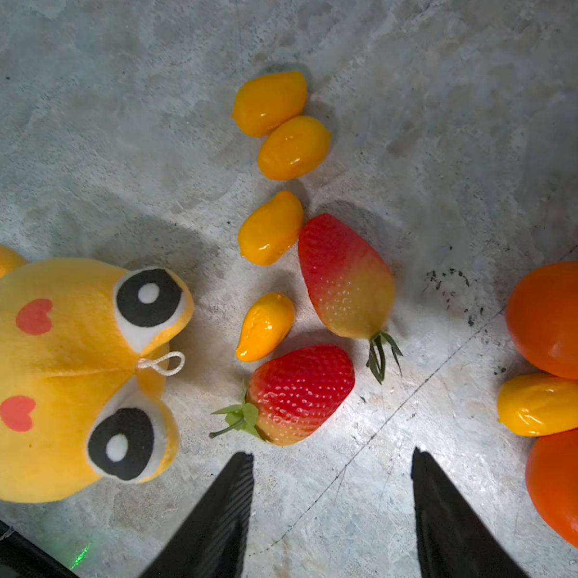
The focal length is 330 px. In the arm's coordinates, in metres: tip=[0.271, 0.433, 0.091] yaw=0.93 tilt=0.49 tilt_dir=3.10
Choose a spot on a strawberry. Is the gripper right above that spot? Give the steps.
Strawberry: at (301, 386)
Going straight down, the gripper lands at: (370, 375)
Gap right in the image ≈ -0.029 m
Gap up in the image ≈ 0.001 m
Image right, in the arm's axes = (cos(yaw), sin(yaw)) = (cos(0.93), sin(0.93)) = (0.598, 0.802)
Image up, in the arm's axes = (-sin(yaw), cos(yaw)) = (-0.802, 0.598)
Move = gap right × image right + gap up × image up = -0.029 × (0.598, 0.802) + 0.001 × (-0.802, 0.598) = (-0.018, -0.023) m
Goal = tip + move = (0.271, 0.433) + (-0.018, -0.023) = (0.253, 0.410) m
Distance to move = √((-0.018)² + (-0.023)²) = 0.029 m
Lined up (within 0.02 m)? 0.029 ≥ 0.02, so no
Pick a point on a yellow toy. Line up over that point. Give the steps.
Yellow toy: at (34, 388)
Going straight down, the gripper lands at: (370, 375)
Gap right in the image ≈ -0.126 m
Gap up in the image ≈ 0.008 m (measured in the arm's xy plane; from this camera angle, the point appears below the landing spot)
Image right, in the arm's axes = (cos(yaw), sin(yaw)) = (cos(0.93), sin(0.93)) = (0.598, 0.802)
Image up, in the arm's axes = (-sin(yaw), cos(yaw)) = (-0.802, 0.598)
Move = gap right × image right + gap up × image up = -0.126 × (0.598, 0.802) + 0.008 × (-0.802, 0.598) = (-0.082, -0.096) m
Goal = tip + move = (0.271, 0.433) + (-0.082, -0.096) = (0.189, 0.337) m
Distance to move = √((-0.082)² + (-0.096)²) = 0.126 m
Lined up to begin with (within 0.02 m)? 0.126 ≥ 0.02, so no
